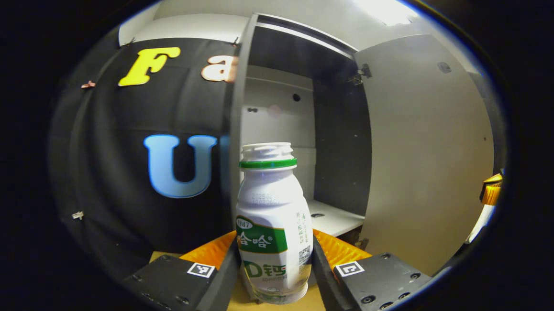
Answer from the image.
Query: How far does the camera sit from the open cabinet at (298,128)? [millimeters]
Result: The open cabinet at (298,128) appears at a camera distance of 585 millimeters.
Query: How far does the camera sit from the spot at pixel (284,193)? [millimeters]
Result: The spot at pixel (284,193) appears at a camera distance of 88 millimeters.
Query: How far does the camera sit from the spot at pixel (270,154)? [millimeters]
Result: The spot at pixel (270,154) appears at a camera distance of 89 millimeters.
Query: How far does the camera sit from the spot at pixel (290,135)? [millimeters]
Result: The spot at pixel (290,135) appears at a camera distance of 568 millimeters.
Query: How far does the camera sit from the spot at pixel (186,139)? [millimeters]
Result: The spot at pixel (186,139) appears at a camera distance of 552 millimeters.
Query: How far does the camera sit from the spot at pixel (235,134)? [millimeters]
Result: The spot at pixel (235,134) appears at a camera distance of 190 millimeters.
